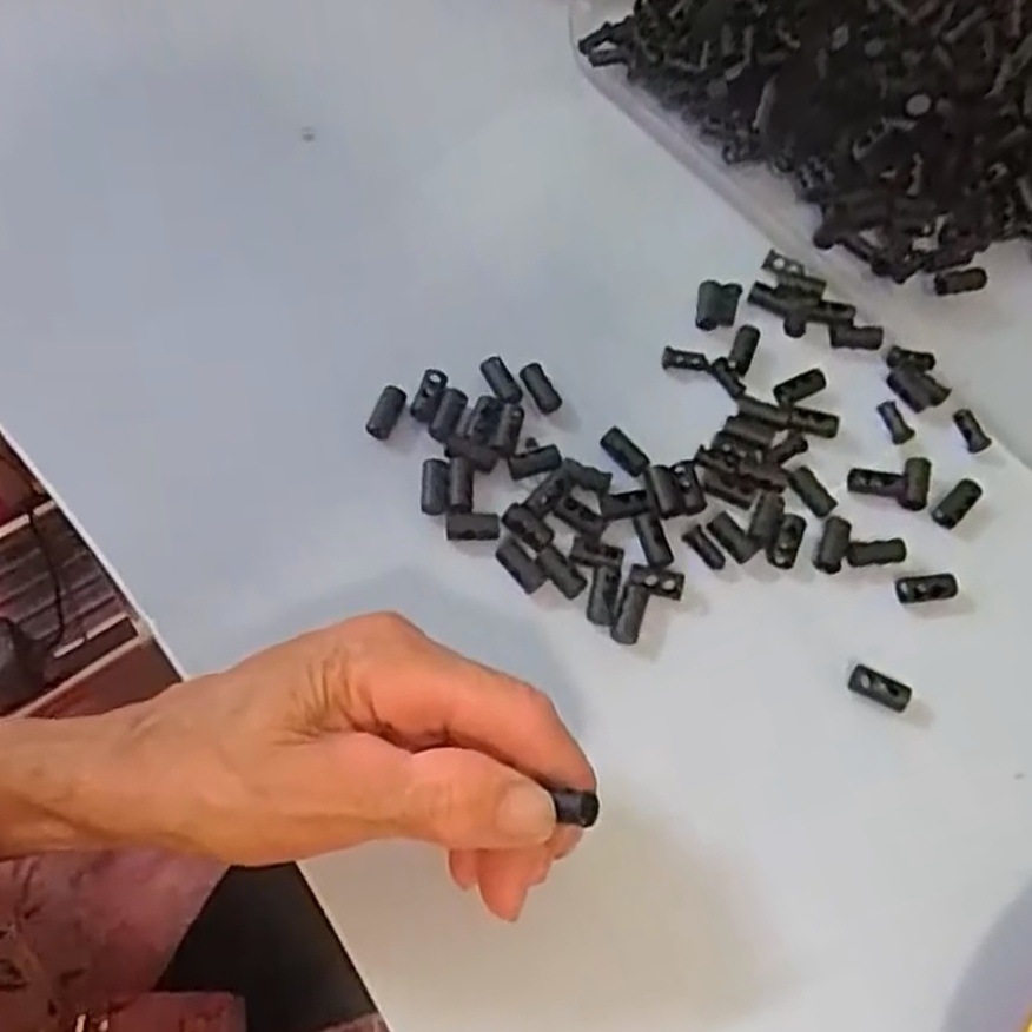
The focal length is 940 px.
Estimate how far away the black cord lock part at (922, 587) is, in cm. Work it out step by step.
Opposite edges: (895, 591), (958, 586)
Physical size ≈ 2.1 cm
Apparent size = √((958 - 895)² + (591 - 586)²) = 63 px
Depth = focal length · physical size / apparent size = 940 · 2.1 / 63 = 31.3 cm
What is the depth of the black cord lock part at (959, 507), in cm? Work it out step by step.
Opposite edges: (976, 483), (938, 524)
Physical size ≈ 2.0 cm
Apparent size = √((976 - 938)² + (524 - 483)²) = 56 px
Depth = focal length · physical size / apparent size = 940 · 2.0 / 56 = 33.6 cm
